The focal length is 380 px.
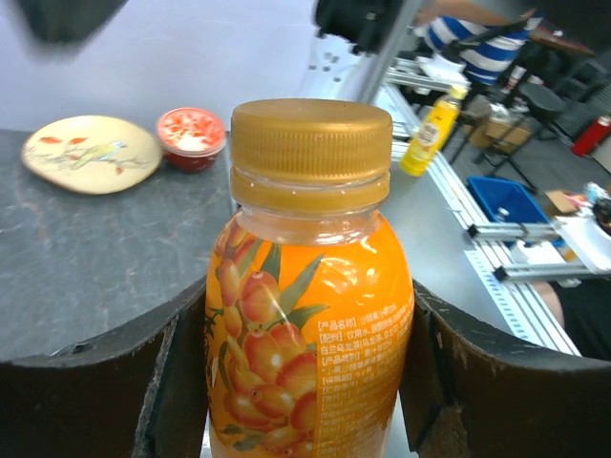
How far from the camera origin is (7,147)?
608mm

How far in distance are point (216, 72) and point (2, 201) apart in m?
0.407

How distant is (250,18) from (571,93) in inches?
133.56

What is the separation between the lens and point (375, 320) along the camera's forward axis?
92mm

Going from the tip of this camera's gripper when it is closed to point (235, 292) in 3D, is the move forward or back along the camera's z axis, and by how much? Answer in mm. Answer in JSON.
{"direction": "back", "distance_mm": 63}

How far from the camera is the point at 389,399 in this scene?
0.238ft

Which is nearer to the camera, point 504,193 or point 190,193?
point 190,193

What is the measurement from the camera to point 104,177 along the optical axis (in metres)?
0.613

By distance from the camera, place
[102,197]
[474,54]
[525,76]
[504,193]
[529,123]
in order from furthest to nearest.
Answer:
[525,76] → [529,123] → [504,193] → [474,54] → [102,197]

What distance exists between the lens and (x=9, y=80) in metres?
0.622

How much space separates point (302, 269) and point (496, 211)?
6.321ft

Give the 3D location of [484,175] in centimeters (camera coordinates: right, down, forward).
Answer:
(120.4, -38.4, 258.4)

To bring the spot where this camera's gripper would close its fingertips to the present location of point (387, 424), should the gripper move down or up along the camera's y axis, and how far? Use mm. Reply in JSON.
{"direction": "down", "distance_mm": 20}

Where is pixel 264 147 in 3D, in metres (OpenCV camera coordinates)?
(-0.010, -0.017, 0.077)

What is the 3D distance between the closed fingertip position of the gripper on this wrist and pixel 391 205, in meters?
0.672

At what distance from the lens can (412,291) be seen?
10.2 cm

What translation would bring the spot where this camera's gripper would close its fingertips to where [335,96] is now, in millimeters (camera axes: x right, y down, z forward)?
(32, -184, 313)

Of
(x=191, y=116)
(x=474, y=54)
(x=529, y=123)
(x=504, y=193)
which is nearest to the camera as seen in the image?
(x=191, y=116)

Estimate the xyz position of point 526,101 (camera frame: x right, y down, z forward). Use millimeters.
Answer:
(1337, -800, 2299)

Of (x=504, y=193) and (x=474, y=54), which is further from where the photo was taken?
(x=504, y=193)

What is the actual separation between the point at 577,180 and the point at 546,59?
1027mm

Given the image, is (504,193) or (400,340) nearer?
(400,340)

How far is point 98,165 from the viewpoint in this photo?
0.628m

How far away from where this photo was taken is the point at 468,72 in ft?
4.813

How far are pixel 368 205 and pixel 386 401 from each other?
0.042 metres

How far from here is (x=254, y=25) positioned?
0.654 metres

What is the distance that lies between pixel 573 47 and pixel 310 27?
3009mm
